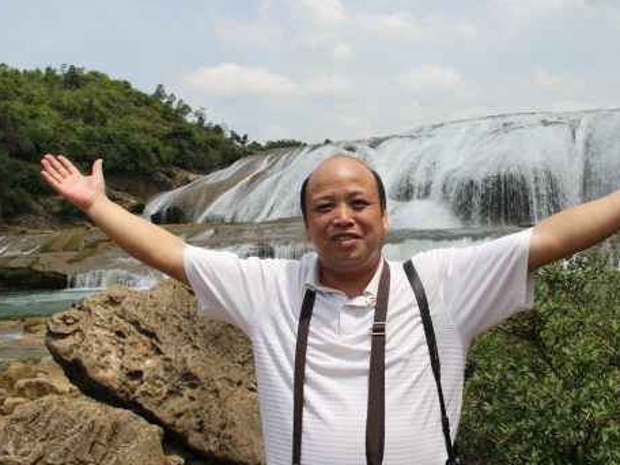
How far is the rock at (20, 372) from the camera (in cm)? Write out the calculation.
Edges: (4, 371), (36, 369)
True span ≈ 36.0 cm
Apparent span = sqrt((36 - 4)^2 + (371 - 369)^2) = 32 px
Focal length ≈ 700 px
Distance from the camera = focal length * true span / apparent span = 700 * 36.0 / 32 = 787.5 cm
